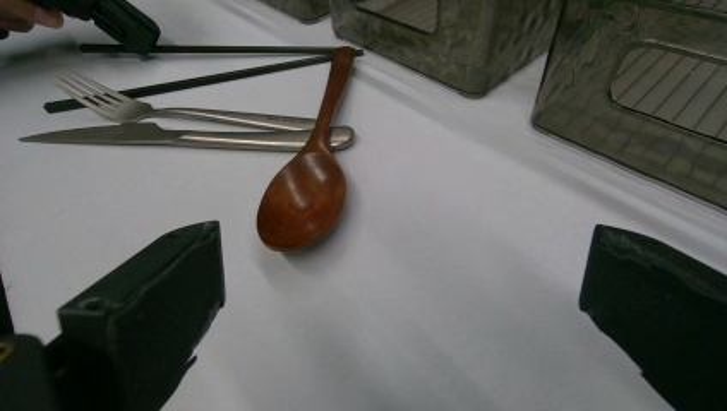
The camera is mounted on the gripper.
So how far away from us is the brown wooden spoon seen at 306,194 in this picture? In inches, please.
7.1

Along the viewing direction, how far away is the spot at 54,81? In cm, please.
30.9

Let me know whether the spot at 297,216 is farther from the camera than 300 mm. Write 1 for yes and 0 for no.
0

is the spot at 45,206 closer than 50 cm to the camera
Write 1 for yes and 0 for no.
1

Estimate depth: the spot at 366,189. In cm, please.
19.5

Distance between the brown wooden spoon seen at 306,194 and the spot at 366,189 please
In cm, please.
3.2

